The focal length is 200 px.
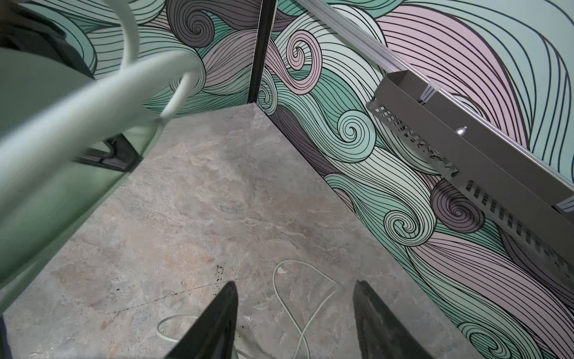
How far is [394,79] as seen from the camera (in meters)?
0.40

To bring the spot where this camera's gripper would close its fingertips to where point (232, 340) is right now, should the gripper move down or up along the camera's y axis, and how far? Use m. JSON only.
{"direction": "down", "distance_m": 0.019}

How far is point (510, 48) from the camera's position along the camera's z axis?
0.34 m

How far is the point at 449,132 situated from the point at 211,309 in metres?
0.37

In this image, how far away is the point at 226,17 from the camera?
608mm

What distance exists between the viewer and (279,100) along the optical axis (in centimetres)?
78.3

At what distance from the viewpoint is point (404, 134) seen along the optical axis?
1.178 ft

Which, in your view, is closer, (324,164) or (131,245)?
(131,245)

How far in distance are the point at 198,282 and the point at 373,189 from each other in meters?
0.52

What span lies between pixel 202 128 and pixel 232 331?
2.246 ft

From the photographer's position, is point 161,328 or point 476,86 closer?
point 161,328

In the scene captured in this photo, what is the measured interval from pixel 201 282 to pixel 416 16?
68.1cm

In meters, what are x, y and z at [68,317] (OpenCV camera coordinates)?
(-0.375, 0.217, 0.333)

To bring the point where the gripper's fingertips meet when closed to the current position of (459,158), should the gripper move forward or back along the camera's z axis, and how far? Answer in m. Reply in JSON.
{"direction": "forward", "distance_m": 0.218}

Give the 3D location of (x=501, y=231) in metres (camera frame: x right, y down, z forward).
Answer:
(0.445, 0.111, 0.436)

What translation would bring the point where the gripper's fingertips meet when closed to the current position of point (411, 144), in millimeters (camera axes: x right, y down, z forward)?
(207, -104, 265)

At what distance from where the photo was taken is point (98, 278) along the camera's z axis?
37.3 centimetres

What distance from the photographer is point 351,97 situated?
22.79 inches

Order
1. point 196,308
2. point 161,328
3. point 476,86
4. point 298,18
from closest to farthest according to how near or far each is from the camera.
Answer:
point 196,308 → point 161,328 → point 476,86 → point 298,18

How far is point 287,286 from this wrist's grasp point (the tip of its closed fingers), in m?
0.42

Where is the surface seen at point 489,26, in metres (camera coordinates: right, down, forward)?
(0.337, -0.245, 0.350)

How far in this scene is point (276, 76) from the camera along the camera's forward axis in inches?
29.69

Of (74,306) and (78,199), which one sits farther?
(74,306)

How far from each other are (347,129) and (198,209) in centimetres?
47.1

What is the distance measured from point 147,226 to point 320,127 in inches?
21.48

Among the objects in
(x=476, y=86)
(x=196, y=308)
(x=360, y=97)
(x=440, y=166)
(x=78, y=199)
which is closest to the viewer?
(x=196, y=308)

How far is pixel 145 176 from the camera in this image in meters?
0.51
